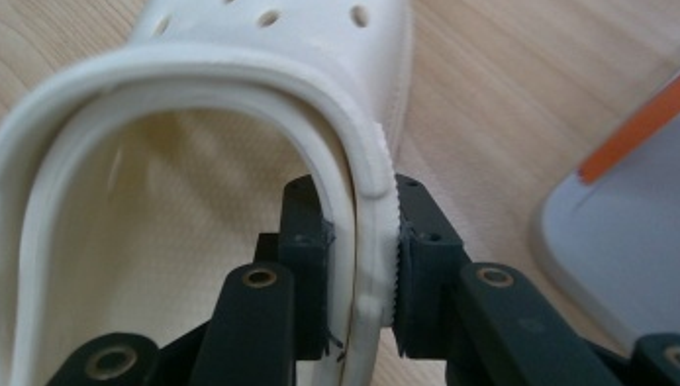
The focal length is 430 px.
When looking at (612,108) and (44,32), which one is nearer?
(612,108)

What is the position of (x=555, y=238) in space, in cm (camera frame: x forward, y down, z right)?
(15.6, 1.6, 7.6)

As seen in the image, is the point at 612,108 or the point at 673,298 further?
the point at 612,108

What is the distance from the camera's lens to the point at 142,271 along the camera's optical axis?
0.518ft

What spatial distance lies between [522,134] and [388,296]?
12.2 centimetres

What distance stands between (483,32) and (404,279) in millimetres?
153

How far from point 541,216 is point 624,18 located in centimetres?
10.7

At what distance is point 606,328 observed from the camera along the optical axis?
153 millimetres

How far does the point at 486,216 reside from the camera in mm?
167

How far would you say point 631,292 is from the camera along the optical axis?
15.1 centimetres

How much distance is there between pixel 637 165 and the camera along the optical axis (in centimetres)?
16.4

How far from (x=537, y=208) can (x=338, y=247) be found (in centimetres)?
11.4

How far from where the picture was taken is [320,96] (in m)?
0.077

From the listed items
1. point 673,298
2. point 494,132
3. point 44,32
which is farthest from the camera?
point 44,32

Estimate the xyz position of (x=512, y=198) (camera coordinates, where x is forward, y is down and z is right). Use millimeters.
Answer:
(169, 2, 66)

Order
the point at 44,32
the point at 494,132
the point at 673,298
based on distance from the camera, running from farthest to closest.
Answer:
the point at 44,32 → the point at 494,132 → the point at 673,298

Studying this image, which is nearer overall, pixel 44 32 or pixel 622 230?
pixel 622 230

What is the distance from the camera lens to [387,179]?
8.2 centimetres

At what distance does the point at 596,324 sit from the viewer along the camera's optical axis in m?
0.154

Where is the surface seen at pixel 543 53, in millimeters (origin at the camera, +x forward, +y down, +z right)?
(190, -61, 88)

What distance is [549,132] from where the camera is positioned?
178 mm

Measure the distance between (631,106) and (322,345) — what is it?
0.170 metres

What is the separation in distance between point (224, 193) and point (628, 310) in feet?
0.494
